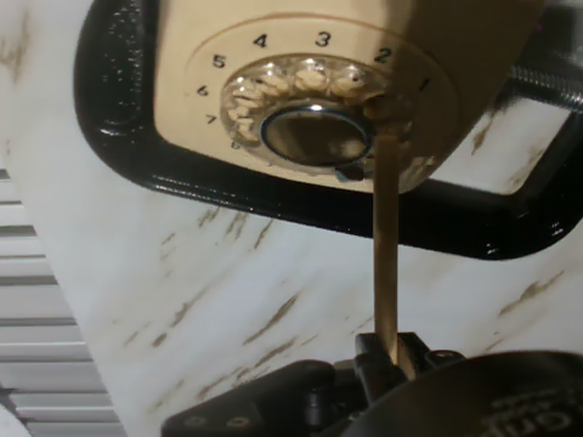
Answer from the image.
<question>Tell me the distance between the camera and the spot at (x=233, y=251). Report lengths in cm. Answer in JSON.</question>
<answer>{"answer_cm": 37.4}</answer>
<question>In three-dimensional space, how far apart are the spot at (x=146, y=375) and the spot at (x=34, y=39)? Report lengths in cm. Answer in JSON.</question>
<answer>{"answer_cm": 28.9}</answer>
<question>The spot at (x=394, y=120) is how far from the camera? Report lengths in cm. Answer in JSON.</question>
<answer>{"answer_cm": 21.2}</answer>
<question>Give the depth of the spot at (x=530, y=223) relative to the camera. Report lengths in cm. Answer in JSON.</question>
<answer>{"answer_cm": 34.1}</answer>
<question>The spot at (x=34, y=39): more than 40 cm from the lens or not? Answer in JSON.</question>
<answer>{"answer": false}</answer>
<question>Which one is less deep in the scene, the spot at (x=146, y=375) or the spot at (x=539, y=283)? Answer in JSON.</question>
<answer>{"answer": "spot at (x=539, y=283)"}</answer>
